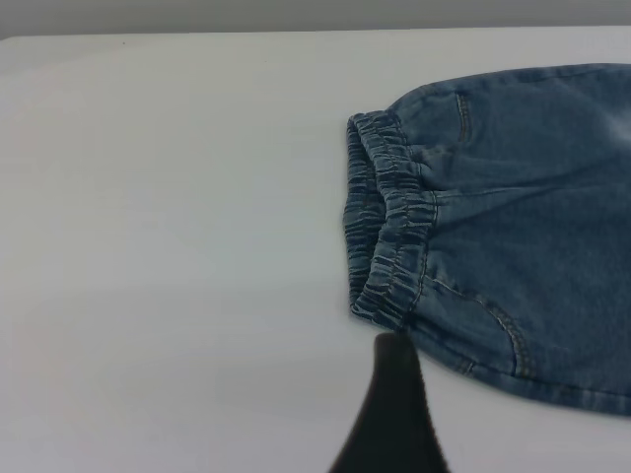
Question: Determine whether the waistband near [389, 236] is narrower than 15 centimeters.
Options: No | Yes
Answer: Yes

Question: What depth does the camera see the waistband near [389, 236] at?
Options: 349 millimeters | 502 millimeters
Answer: 502 millimeters

